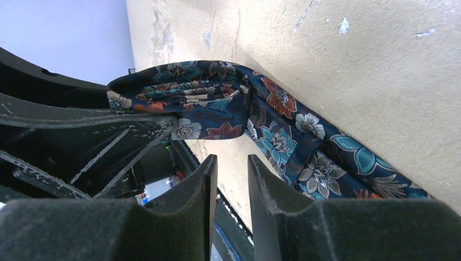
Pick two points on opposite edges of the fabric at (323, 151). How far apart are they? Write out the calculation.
Physical size ≈ 19.0 cm
Edge pixels: (135, 73), (430, 195)
Size in pixels = √((430 − 135)² + (195 − 73)²) = 319 px
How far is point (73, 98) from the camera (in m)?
0.157
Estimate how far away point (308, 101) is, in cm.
15.3
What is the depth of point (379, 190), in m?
0.122
